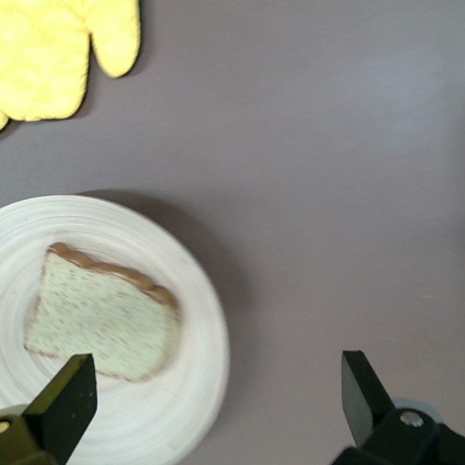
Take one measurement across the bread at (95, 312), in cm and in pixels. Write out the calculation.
Real size: about 14.2 cm
Edge pixels: (39, 295), (178, 338)
Apparent size = sqrt((178 - 39)^2 + (338 - 295)^2) = 145 px
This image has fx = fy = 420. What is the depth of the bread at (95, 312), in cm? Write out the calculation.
Depth = focal length * real size / apparent size = 420 * 14.2 / 145 = 41.1 cm
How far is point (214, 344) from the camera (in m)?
0.395
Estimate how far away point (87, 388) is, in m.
0.143
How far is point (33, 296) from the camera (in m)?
0.426
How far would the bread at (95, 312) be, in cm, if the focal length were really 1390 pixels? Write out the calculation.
Depth = focal length * real size / apparent size = 1390 * 14.2 / 145 = 136.1 cm
